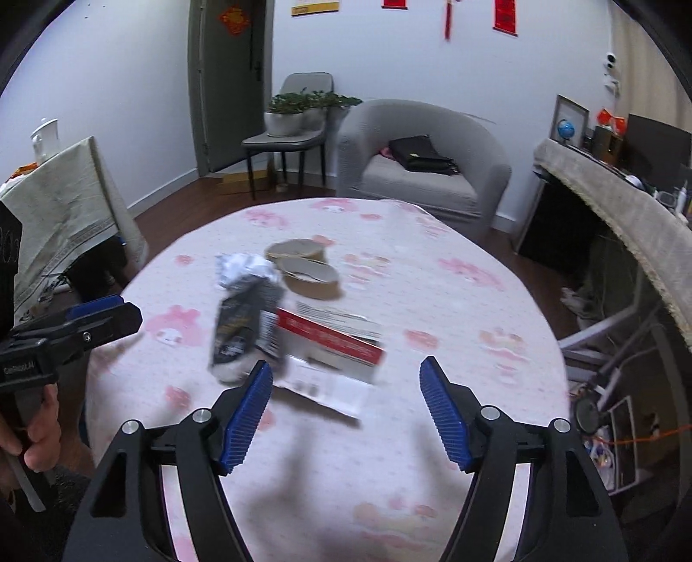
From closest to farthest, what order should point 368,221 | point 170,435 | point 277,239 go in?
point 170,435 → point 277,239 → point 368,221

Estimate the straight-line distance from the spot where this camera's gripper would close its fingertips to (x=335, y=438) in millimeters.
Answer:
65

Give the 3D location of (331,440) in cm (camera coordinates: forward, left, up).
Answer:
(15.4, 0.9, -9.7)

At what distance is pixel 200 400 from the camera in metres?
0.16

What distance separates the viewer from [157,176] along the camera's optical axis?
5.299 feet

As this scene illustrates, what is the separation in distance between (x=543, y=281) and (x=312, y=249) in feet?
4.61

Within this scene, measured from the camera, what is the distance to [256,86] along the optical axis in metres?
2.07

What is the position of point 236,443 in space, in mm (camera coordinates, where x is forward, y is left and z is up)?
(68, 34, -47)

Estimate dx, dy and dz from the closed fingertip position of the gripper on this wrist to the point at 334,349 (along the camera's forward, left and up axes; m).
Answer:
(0.044, 0.009, -0.002)

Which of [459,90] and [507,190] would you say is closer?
[459,90]

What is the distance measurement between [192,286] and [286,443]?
0.19m

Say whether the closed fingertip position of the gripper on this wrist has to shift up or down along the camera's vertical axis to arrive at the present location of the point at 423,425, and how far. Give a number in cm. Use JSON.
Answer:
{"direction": "down", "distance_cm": 5.6}

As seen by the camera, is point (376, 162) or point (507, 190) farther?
point (507, 190)

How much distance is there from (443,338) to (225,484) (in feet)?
0.67

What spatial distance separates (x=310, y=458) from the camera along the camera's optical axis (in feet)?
0.47

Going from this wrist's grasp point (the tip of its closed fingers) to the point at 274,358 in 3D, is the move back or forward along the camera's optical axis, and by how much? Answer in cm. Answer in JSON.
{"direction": "forward", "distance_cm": 3.7}

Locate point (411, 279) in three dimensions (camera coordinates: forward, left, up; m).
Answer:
(0.274, -0.070, 0.013)

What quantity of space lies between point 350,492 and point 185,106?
101.78 inches

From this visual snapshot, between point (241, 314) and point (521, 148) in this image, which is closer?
point (241, 314)

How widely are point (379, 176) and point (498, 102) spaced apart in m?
0.94

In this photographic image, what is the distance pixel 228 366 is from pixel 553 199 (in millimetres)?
1535

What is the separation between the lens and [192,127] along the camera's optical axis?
1717mm

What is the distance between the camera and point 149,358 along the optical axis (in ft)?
0.60

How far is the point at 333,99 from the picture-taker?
1.17 meters

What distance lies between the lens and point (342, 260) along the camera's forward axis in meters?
0.29

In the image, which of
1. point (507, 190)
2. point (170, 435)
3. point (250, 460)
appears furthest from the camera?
point (507, 190)

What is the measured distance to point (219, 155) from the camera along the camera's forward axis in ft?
7.01
